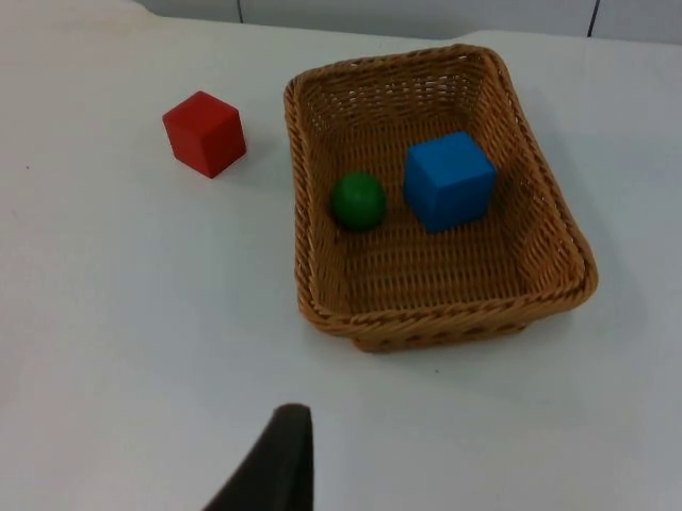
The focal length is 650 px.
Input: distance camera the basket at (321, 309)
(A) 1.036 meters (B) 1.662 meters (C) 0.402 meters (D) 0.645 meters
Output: (C)
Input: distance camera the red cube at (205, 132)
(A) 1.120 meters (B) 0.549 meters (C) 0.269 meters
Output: (B)
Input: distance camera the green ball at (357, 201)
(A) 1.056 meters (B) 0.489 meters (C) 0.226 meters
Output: (B)
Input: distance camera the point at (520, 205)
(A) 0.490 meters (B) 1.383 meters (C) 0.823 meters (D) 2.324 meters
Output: (A)
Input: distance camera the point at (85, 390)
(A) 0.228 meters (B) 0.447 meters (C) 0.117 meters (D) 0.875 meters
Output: (B)
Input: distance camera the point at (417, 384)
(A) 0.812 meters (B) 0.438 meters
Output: (B)
